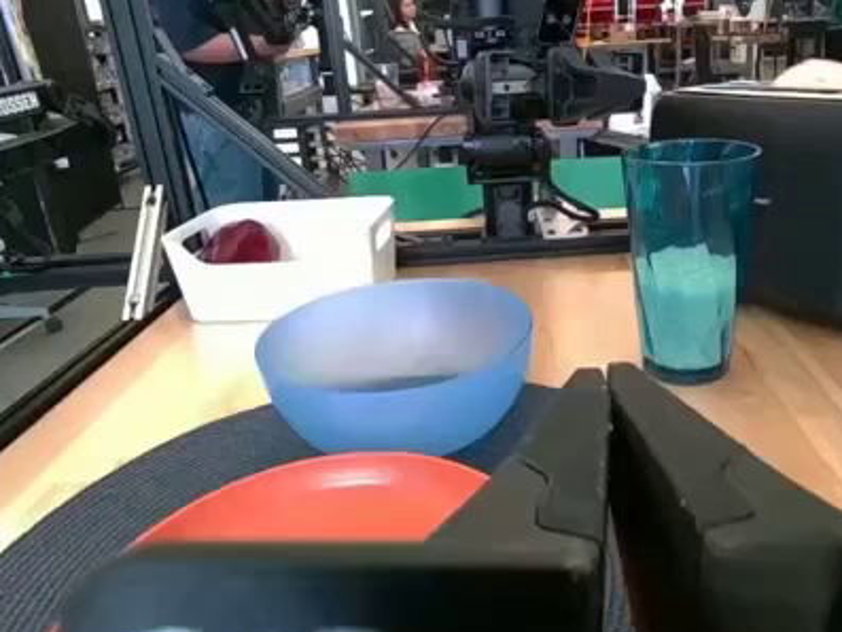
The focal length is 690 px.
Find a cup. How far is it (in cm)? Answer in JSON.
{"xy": [688, 177], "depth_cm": 41.7}
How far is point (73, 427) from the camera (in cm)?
47.9
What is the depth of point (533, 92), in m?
0.576
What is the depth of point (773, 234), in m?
0.549
